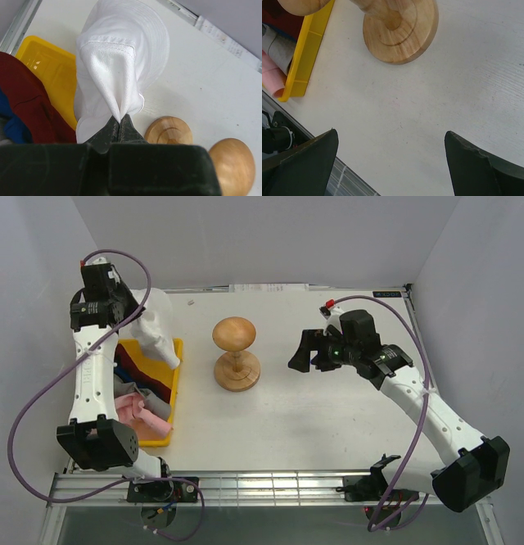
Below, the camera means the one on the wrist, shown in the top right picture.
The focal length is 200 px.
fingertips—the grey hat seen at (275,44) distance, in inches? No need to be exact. 17
